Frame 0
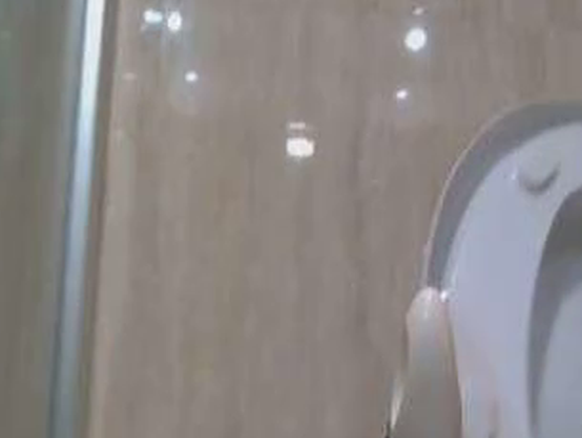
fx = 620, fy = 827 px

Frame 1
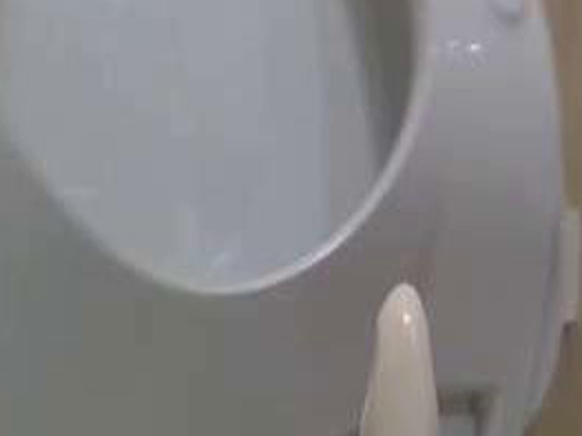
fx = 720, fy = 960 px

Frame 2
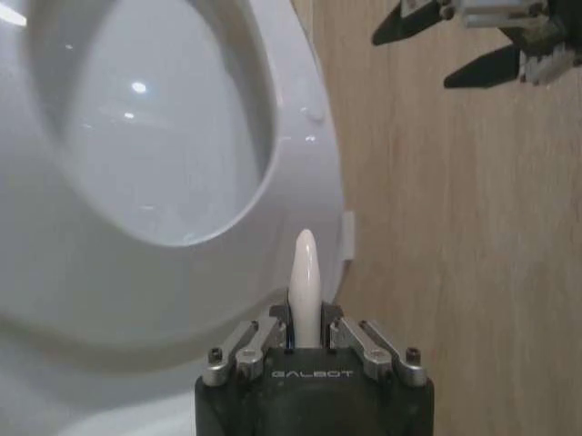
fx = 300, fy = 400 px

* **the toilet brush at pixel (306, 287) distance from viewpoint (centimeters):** 18
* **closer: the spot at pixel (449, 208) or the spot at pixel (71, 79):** spot at pixel (71, 79)
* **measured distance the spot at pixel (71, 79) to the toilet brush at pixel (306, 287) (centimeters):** 26
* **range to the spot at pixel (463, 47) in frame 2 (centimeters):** 55
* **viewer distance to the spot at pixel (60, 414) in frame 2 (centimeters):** 22
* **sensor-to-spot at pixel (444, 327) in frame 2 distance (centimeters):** 55
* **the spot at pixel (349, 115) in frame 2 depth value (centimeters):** 78
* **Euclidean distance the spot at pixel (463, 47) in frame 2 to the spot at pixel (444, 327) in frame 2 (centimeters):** 40
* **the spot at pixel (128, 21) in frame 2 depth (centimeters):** 32
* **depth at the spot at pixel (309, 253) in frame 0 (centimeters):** 89
